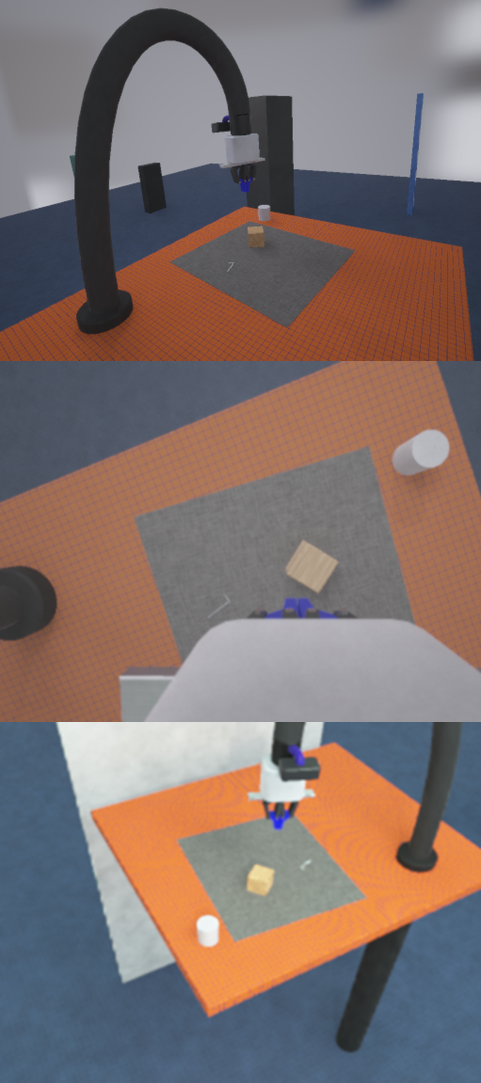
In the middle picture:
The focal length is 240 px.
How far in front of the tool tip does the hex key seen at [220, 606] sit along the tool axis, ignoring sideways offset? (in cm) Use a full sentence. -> The along-axis distance from the fingertips to the hex key seen at [220, 606] works out to 14.9cm.
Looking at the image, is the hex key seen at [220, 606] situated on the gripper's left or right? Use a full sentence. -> The hex key seen at [220, 606] is positioned to the gripper's left.
